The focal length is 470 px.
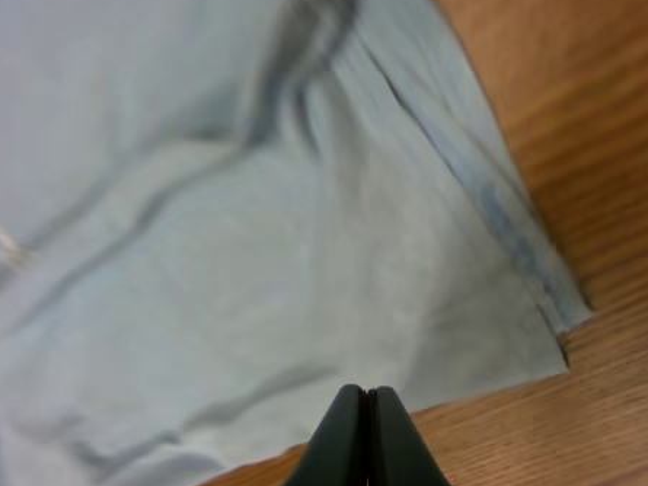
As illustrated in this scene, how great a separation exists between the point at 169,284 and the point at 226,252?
39 mm

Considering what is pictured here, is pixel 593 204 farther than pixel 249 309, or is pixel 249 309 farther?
pixel 249 309

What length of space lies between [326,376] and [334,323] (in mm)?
28

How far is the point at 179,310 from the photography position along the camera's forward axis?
252 mm

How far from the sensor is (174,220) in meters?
0.239

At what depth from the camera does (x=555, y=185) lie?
0.577 ft

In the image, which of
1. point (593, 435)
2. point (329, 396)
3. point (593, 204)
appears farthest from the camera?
point (329, 396)

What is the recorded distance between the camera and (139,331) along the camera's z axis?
0.264 meters

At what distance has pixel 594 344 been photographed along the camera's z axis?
0.609ft

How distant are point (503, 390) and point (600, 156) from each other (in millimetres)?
107

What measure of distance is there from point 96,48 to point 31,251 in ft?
0.393

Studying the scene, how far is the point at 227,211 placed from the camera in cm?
22.8

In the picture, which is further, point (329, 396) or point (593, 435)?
point (329, 396)

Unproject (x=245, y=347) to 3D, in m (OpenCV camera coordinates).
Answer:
(-0.039, 0.053, 0.244)

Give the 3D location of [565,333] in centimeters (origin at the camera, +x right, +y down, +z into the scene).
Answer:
(10.1, 3.8, 18.8)

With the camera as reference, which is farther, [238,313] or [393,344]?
[238,313]

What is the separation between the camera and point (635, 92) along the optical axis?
0.159 metres

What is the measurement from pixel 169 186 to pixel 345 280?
0.097m

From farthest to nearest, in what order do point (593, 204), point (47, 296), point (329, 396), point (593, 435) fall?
point (47, 296) → point (329, 396) → point (593, 435) → point (593, 204)

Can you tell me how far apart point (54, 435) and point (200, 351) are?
0.432ft

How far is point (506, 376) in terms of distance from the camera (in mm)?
202

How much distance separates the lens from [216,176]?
8.86 inches

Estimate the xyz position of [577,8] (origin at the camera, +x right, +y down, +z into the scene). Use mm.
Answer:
(90, -84, 159)
